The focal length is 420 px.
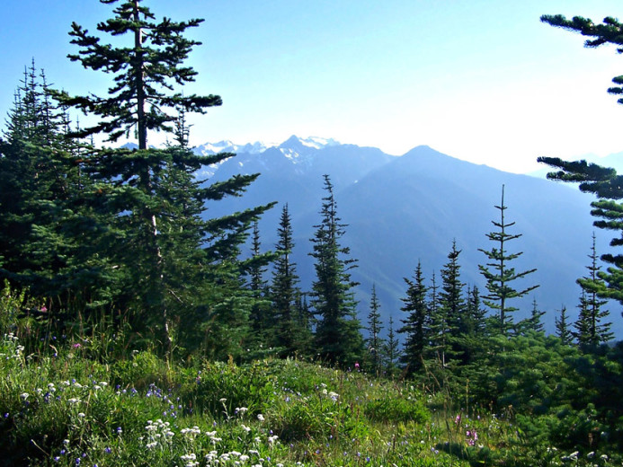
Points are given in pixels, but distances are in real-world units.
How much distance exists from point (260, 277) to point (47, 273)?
32.8 meters

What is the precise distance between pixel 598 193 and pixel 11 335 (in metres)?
6.68

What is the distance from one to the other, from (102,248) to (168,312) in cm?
178

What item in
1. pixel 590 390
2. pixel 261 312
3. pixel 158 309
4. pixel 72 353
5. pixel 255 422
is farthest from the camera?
pixel 261 312

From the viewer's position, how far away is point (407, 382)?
906 centimetres

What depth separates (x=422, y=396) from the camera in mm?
7395

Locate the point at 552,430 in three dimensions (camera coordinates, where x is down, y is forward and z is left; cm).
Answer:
(173, 354, -211)

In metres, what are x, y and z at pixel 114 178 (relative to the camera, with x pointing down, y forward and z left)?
(-1.24, 9.60, 4.43)

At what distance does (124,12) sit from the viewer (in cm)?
946

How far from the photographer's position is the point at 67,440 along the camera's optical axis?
3.40 meters

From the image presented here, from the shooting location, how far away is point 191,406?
4.73 m

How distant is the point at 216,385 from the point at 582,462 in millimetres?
3801

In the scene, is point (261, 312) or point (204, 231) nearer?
point (204, 231)

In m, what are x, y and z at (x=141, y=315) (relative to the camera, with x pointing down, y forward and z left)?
(1.59, 8.21, 3.28)

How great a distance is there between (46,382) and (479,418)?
243 inches

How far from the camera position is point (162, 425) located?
12.1 feet

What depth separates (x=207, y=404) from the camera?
4787 mm

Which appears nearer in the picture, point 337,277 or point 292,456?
point 292,456

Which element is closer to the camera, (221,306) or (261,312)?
(221,306)

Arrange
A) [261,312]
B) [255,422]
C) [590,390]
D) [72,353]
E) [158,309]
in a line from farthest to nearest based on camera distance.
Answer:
[261,312]
[158,309]
[72,353]
[255,422]
[590,390]

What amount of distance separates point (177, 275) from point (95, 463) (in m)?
5.51

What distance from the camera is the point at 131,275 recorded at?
8498mm

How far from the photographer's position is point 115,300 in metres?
8.94
